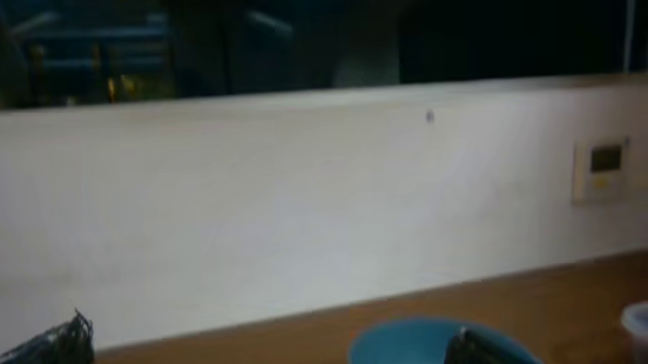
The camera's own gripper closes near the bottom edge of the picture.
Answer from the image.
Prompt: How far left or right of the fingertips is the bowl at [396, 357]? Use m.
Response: right: 0.13

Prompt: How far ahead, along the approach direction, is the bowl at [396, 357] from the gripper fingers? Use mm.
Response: 237

